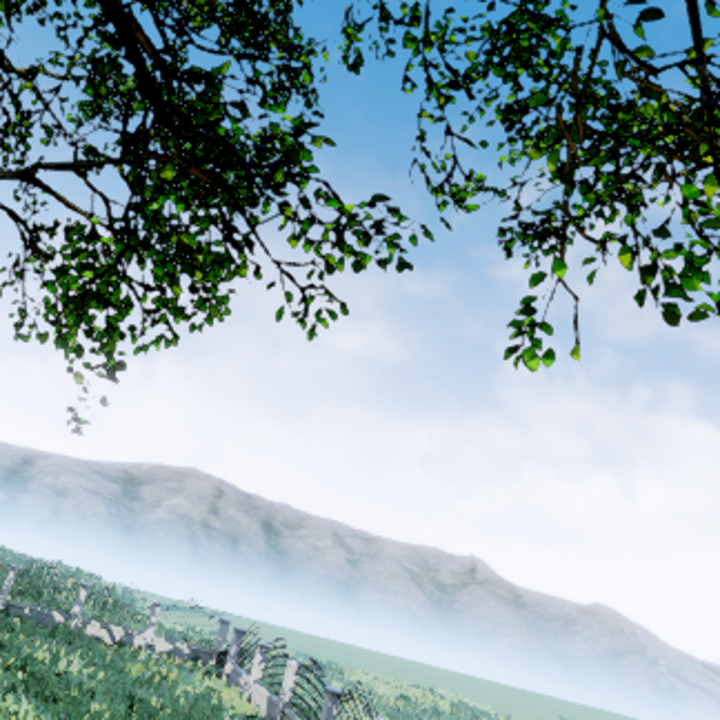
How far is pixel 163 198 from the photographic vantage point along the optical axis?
953 cm

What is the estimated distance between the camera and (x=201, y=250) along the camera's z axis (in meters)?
10.1

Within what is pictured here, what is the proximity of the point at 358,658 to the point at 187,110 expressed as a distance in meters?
57.1

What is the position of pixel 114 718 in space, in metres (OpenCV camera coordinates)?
(-6.60, 9.34, 18.82)

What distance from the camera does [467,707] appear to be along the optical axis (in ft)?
146

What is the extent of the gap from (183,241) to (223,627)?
26.0 m

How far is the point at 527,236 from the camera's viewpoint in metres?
19.4

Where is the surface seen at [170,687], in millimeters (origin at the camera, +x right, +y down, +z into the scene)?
(-6650, 11021, 24484)

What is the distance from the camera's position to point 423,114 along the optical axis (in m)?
14.0

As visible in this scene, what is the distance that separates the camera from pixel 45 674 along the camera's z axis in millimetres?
21997

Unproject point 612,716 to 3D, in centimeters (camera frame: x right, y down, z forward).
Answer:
(2405, 3465, 7652)

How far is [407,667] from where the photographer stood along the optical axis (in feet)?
212

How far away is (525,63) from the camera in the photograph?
16.6m

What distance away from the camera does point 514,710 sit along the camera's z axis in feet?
184

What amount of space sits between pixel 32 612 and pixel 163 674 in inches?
260
